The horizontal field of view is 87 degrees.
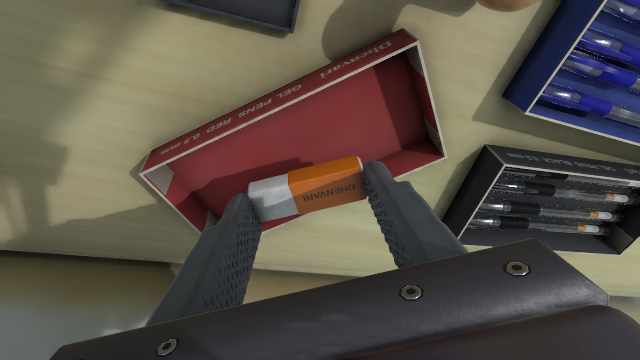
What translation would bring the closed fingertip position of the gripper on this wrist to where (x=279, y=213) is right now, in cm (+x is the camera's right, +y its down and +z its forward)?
(-1.7, 0.9, -0.2)

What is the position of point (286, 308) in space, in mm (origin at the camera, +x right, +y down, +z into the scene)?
(-7, 27, 70)

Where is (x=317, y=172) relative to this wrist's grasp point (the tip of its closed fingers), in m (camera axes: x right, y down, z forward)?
(0.004, -0.014, -0.011)

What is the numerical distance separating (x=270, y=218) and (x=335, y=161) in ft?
0.16

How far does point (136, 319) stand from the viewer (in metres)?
0.24

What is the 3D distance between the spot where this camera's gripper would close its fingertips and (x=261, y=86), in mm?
71

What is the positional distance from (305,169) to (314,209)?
0.02m

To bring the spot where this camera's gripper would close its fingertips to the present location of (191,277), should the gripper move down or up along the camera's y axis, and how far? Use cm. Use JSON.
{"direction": "down", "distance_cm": 2.3}

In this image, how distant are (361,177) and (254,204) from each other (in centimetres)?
5.8

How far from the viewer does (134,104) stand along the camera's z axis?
19.4 centimetres

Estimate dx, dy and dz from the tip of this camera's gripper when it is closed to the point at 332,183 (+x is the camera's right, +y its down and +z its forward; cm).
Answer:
(1.2, -0.8, -1.1)

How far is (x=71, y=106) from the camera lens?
0.19 metres

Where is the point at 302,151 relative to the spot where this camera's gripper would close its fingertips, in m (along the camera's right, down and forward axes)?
(-0.007, -0.029, 0.039)

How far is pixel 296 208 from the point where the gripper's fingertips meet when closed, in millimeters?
10

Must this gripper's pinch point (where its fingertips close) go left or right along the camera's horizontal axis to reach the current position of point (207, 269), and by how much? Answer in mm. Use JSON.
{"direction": "left", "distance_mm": 34}

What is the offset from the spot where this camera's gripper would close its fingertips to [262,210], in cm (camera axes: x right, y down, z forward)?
(-2.6, 0.7, -0.5)

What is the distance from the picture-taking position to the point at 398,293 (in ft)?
0.22

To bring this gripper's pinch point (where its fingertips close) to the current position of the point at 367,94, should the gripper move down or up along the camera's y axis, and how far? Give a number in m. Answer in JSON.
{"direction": "up", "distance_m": 0.062}

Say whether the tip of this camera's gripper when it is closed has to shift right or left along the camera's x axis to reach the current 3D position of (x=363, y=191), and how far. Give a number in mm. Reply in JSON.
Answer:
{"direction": "right", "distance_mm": 28}

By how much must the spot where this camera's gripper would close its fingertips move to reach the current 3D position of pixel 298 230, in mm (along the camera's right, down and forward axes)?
(-12, 31, 86)
